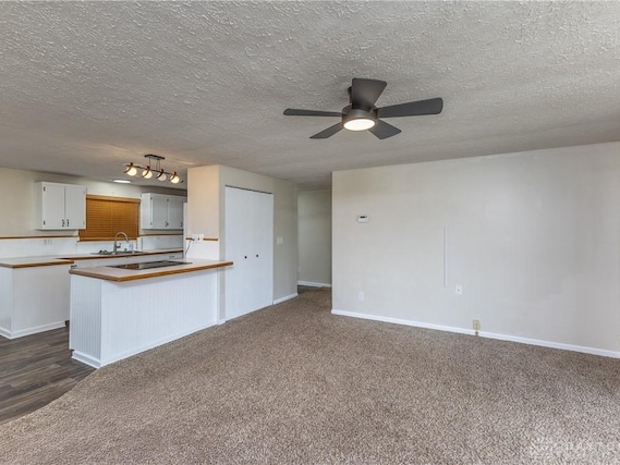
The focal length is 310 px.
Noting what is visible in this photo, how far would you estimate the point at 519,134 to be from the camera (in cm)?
305

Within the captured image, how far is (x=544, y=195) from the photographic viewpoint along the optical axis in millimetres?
3648

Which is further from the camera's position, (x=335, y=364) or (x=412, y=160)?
(x=412, y=160)

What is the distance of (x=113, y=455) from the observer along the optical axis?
1785mm

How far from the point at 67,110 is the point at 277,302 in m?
4.11

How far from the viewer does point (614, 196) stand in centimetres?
334

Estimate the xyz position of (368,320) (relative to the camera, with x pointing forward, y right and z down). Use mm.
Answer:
(4580, 858, 1295)

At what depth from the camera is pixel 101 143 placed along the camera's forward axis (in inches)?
125

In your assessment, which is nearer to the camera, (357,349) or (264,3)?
(264,3)

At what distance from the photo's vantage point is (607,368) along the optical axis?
3.07m

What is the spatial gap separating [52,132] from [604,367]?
5.70 metres

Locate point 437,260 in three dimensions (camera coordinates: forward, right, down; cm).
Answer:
(421, 170, 38)

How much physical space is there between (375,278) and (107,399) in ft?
11.3

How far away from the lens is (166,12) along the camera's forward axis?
50.1 inches

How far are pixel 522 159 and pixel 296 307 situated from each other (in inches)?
149

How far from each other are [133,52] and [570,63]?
234 centimetres

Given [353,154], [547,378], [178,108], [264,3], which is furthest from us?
[353,154]

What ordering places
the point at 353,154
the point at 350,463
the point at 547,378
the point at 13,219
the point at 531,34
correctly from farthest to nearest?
1. the point at 13,219
2. the point at 353,154
3. the point at 547,378
4. the point at 350,463
5. the point at 531,34

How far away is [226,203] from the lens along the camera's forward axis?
14.6ft

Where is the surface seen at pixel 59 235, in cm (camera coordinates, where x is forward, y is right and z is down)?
(505, -419, 5)

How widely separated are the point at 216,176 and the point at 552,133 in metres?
3.86

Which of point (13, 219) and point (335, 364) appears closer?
point (335, 364)

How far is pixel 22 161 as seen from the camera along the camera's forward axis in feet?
13.3
